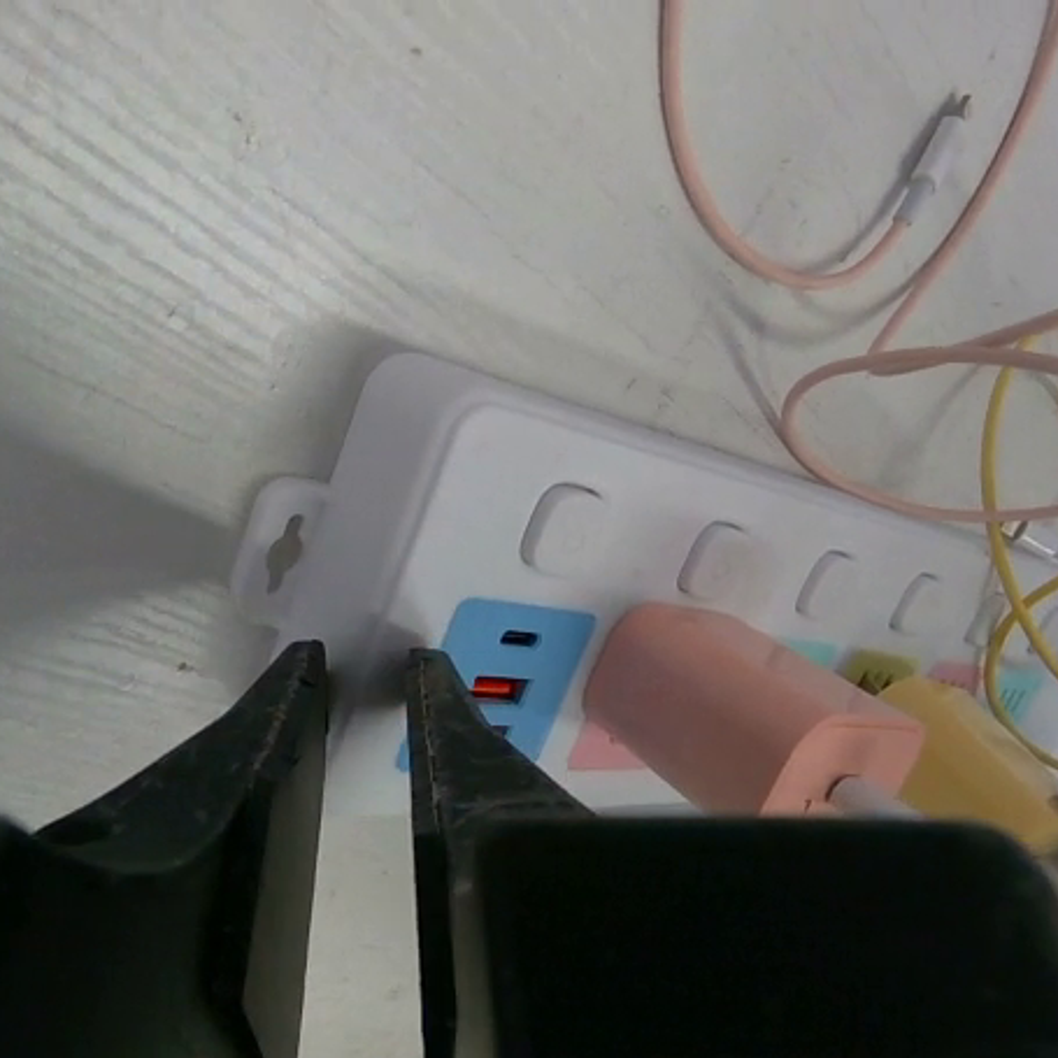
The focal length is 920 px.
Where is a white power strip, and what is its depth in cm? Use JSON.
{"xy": [498, 498], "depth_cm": 14.9}
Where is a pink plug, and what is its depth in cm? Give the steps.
Position in the image: (735, 719)
Edges: (602, 647), (837, 780)
Size in pixels = √((837 - 602)² + (780 - 647)²) = 270 px
True size ≈ 4.6 cm
Depth = focal length · true size / size in pixels = 920 · 4.6 / 270 = 15.7 cm
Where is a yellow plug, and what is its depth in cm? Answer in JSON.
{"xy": [973, 773], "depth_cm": 20.5}
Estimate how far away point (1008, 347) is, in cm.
24.1
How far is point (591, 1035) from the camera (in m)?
0.03
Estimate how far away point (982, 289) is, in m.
0.24
